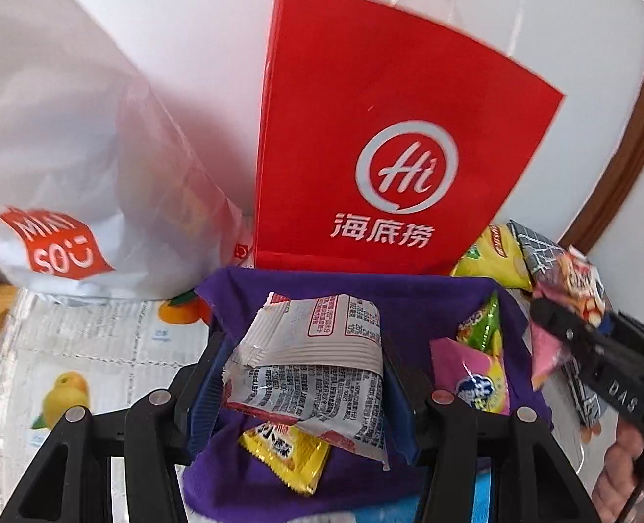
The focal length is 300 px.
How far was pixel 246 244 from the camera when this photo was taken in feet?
1.074

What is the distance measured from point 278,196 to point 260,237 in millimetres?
47

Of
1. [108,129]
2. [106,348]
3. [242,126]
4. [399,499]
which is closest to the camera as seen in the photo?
[108,129]

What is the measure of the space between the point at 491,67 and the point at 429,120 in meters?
0.065

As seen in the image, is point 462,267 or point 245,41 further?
point 462,267

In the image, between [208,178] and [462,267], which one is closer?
[208,178]

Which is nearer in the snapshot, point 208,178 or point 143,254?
point 143,254

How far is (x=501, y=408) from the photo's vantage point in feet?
0.689

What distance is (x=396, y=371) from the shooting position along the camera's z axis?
89 millimetres

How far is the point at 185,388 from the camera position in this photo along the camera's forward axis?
0.076m

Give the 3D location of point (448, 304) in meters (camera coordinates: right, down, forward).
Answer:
(0.150, 0.051, 0.334)

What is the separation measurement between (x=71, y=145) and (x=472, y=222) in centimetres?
32.2

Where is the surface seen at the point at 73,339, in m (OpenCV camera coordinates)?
(-0.236, 0.076, 0.209)

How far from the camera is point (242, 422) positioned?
0.201m

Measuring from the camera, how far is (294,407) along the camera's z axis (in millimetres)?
86

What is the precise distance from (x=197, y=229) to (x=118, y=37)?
0.722 feet

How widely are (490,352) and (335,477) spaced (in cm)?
18.4

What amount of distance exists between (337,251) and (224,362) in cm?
19.6

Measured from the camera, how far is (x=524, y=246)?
0.392 m

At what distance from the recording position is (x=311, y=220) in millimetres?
250

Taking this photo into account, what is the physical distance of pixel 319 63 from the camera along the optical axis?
0.495 ft

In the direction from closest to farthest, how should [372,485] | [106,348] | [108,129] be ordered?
[108,129], [372,485], [106,348]

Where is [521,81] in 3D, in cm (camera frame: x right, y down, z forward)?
(15.0, -13.1, 15.6)
